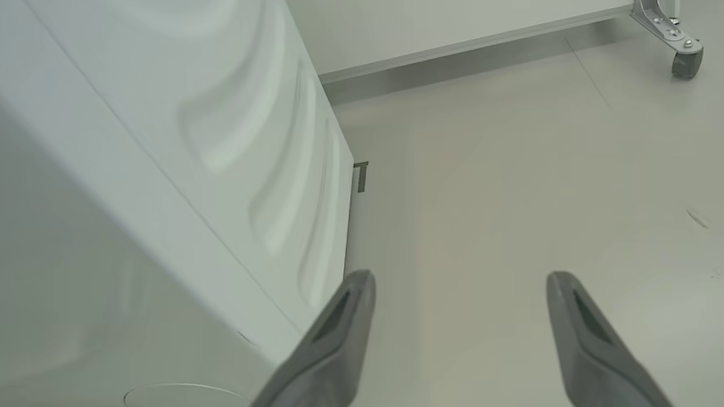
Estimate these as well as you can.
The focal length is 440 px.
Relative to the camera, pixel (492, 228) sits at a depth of 60.5 cm.
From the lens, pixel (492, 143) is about 76.9 cm away.
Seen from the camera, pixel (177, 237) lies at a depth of 30.5 cm.
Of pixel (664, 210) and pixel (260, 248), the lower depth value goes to pixel (260, 248).
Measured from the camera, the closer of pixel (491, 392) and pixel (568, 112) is pixel (491, 392).
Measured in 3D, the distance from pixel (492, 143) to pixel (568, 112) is 15.2 cm.
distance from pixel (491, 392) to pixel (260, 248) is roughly 26.4 cm
